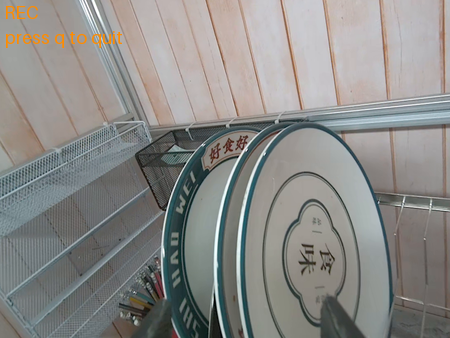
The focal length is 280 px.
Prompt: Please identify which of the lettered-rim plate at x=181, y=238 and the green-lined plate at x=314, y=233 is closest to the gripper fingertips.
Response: The lettered-rim plate.

